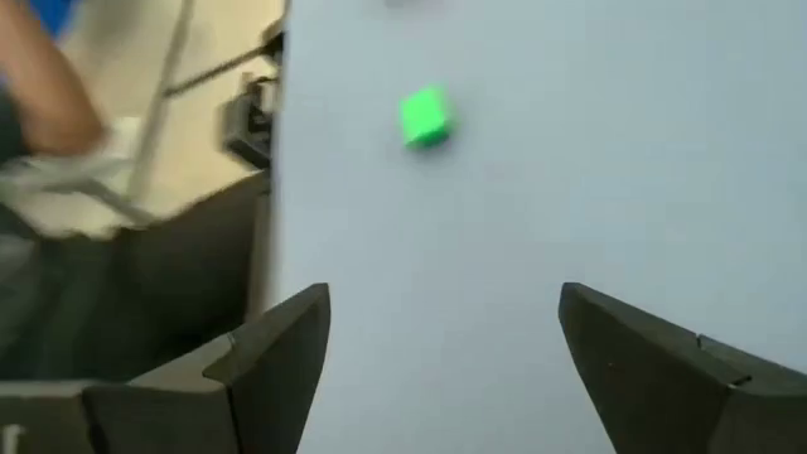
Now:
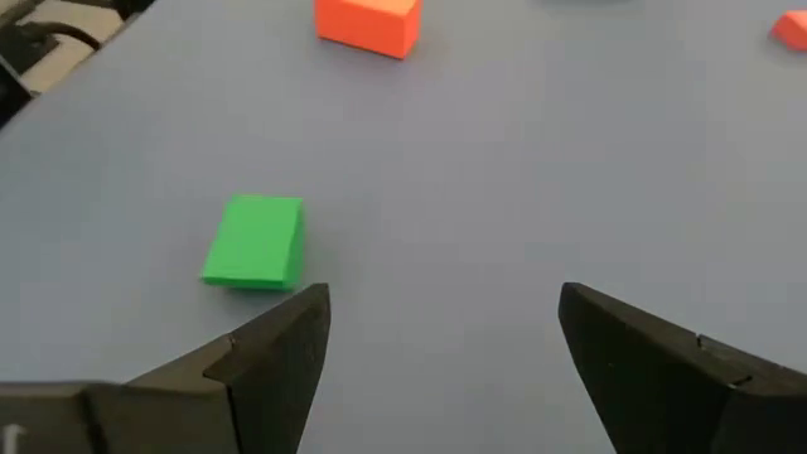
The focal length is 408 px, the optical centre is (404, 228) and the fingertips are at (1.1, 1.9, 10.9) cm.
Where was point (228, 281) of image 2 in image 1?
[416, 140]
